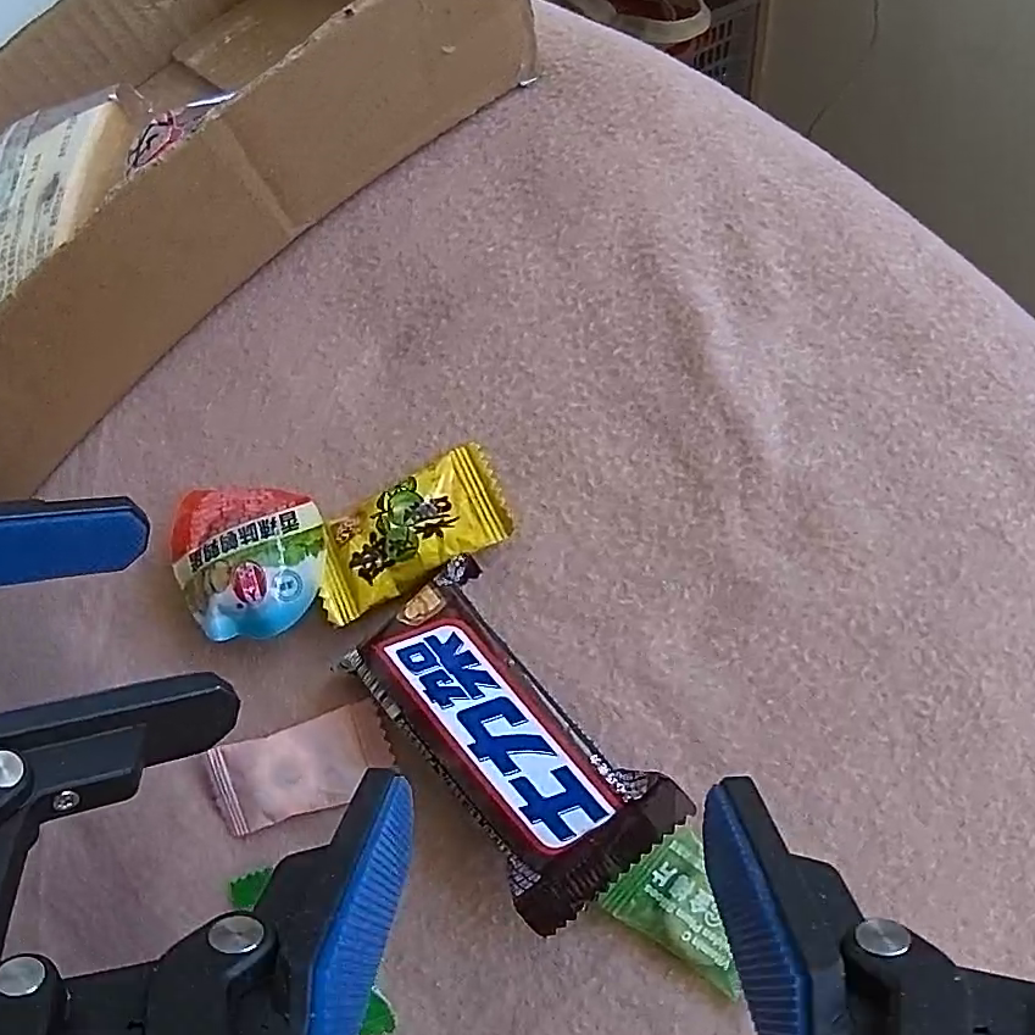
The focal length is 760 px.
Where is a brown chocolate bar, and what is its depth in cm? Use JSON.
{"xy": [508, 766], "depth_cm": 14.6}
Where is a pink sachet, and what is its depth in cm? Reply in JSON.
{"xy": [289, 778], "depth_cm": 16.7}
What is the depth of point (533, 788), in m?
0.14
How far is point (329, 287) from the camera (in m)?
0.20
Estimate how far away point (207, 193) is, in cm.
15.9
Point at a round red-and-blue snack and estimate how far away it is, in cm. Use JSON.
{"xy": [246, 565], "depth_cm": 16.5}
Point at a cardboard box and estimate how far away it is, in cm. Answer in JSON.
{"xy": [252, 187], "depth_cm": 16.9}
